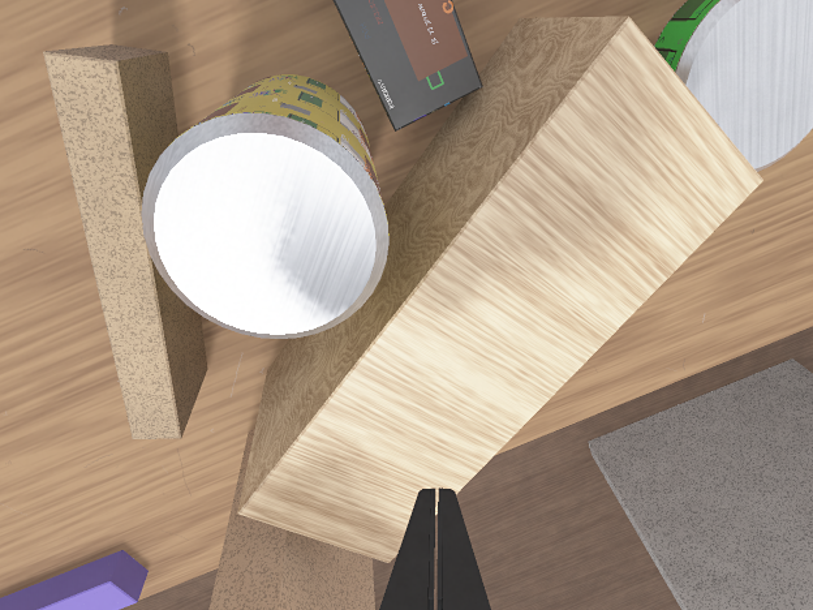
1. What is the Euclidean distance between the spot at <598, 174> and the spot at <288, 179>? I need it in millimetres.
95
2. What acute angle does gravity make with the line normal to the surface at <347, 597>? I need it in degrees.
90
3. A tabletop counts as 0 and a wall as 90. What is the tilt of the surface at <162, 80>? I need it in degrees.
90
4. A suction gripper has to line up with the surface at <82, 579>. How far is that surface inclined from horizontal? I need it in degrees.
90
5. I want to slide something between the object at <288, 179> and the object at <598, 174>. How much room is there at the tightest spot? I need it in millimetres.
14
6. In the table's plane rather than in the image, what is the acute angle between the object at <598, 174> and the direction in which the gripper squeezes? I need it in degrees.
53
